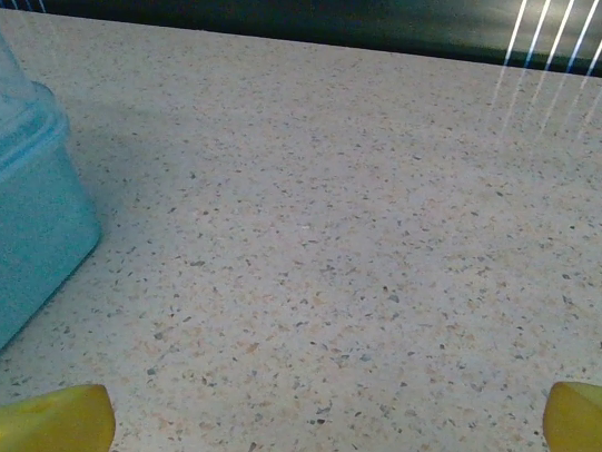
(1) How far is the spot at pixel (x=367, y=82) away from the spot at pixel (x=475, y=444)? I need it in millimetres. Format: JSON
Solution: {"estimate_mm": 288}
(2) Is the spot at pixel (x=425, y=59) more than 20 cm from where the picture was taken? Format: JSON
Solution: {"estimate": true}
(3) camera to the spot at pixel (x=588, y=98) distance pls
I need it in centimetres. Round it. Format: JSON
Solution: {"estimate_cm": 34}
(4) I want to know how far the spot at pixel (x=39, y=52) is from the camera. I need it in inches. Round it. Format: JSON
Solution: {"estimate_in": 16}
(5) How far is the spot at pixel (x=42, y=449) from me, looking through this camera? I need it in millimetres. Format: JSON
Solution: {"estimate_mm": 72}
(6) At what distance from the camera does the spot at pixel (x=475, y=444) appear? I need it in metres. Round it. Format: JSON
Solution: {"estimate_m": 0.16}
